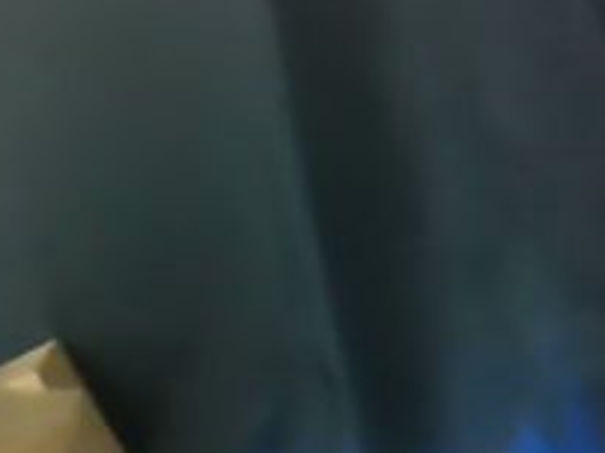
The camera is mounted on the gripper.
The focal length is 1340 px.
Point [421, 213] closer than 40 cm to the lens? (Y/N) N
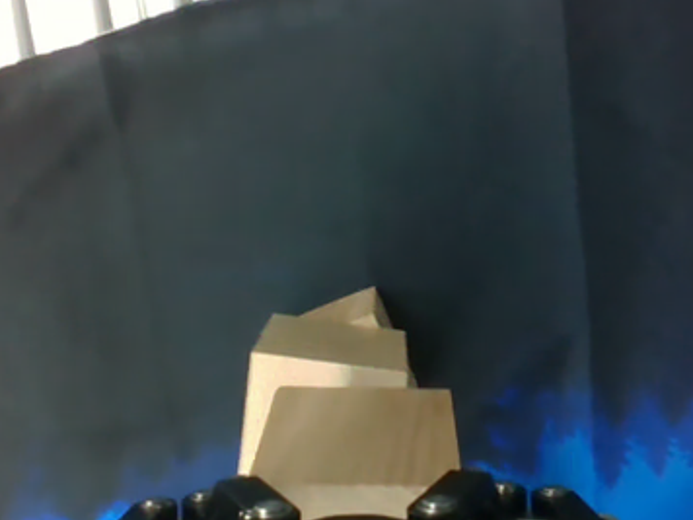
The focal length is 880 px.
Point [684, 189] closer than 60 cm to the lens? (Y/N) Y
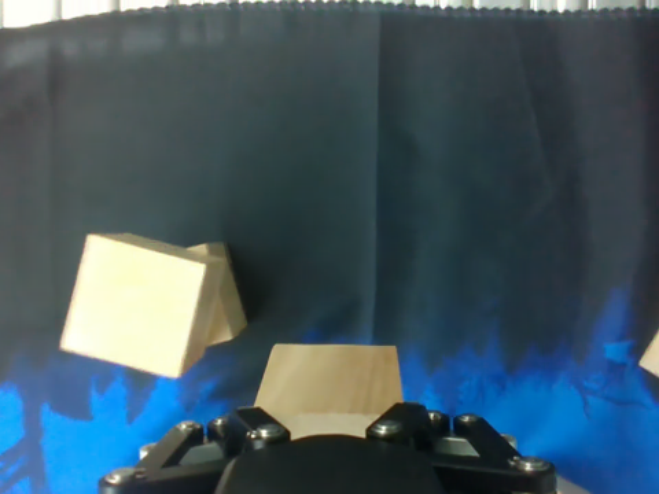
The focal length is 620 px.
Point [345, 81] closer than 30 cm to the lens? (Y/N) N
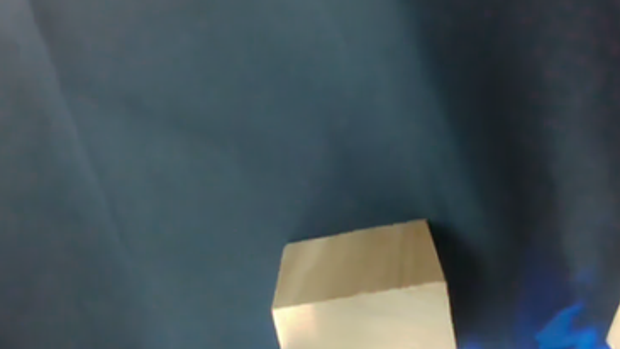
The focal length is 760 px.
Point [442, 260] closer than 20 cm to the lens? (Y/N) N
